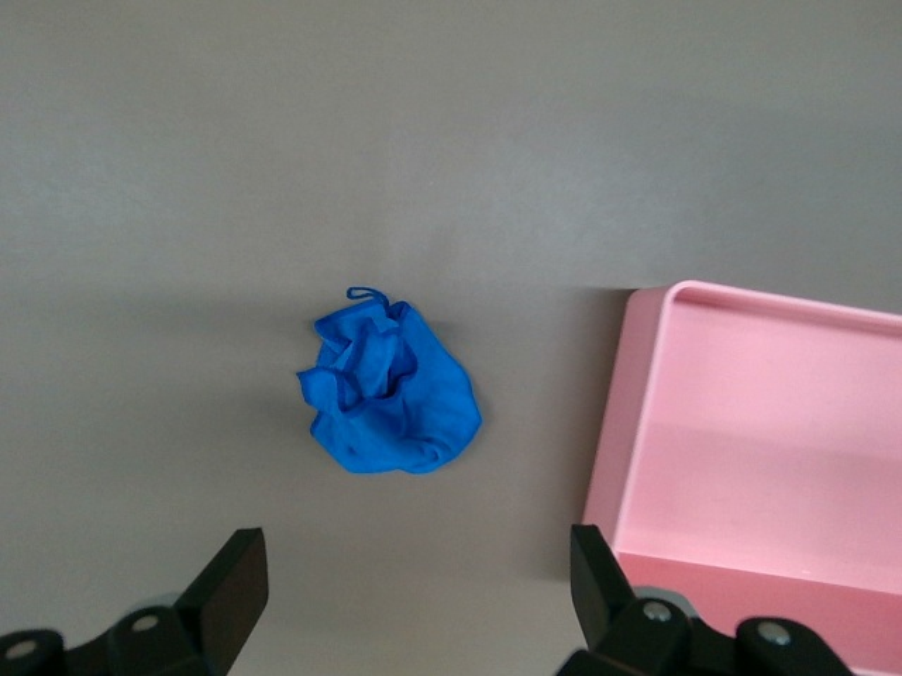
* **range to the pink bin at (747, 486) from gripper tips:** 39cm
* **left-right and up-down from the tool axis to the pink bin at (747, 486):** right: 26cm / down: 9cm
